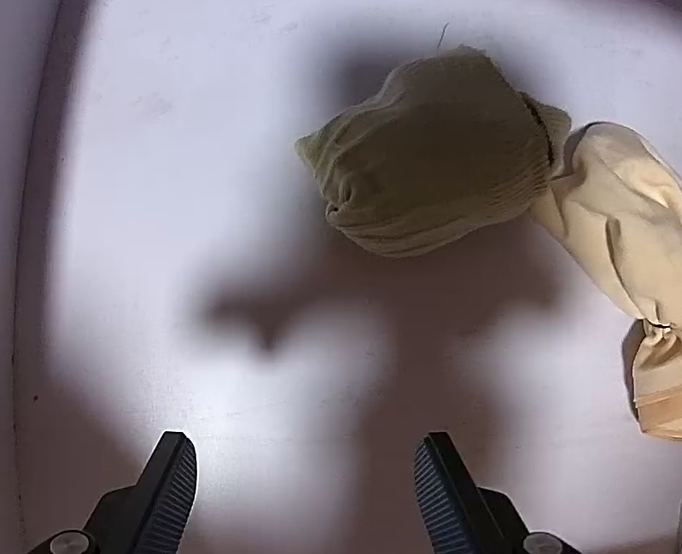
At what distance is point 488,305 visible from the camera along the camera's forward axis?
0.210m

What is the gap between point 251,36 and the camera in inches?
7.78

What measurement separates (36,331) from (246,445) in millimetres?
94

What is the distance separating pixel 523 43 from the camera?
21.5 centimetres

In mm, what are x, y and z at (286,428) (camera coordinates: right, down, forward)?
(-21, 58, 197)

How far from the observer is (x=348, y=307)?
20.2 centimetres

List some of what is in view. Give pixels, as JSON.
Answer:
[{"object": "rolled olive-green sock", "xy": [431, 160]}]

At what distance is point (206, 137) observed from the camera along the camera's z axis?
19.5cm

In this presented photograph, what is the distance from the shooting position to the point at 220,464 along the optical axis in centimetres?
18.9

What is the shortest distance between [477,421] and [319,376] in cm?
6.9

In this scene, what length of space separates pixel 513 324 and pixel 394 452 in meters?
0.072

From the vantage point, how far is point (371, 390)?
0.663 ft

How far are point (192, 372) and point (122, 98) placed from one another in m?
0.113

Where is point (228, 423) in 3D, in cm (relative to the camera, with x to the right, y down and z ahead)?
(-4.3, 5.6, 19.3)

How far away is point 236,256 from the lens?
0.642 feet
